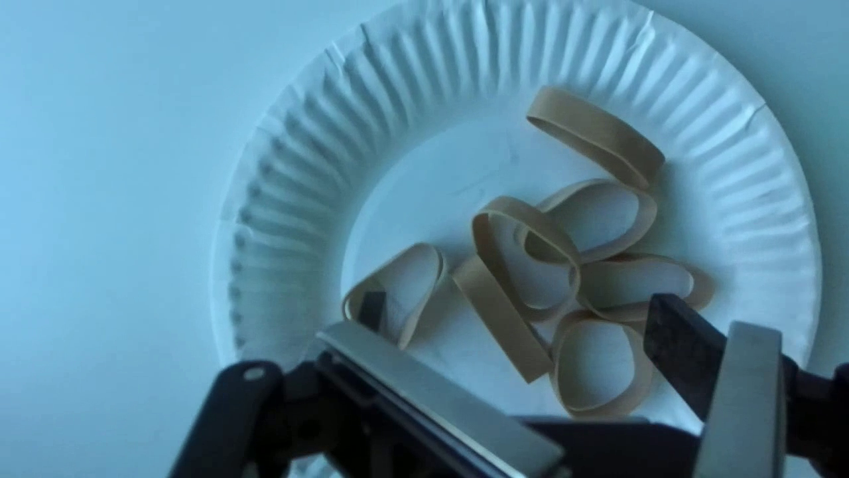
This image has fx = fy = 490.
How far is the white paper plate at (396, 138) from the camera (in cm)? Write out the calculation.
True span ≈ 21.3 cm
Opposite edges: (232, 184), (804, 181)
Apparent span = sqrt((804 - 232)^2 + (184 - 181)^2) = 572 px
Depth = focal length * true span / apparent span = 490 * 21.3 / 572 = 18.2 cm
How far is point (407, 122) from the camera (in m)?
0.18
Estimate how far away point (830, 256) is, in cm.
20.7
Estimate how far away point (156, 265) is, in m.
0.19
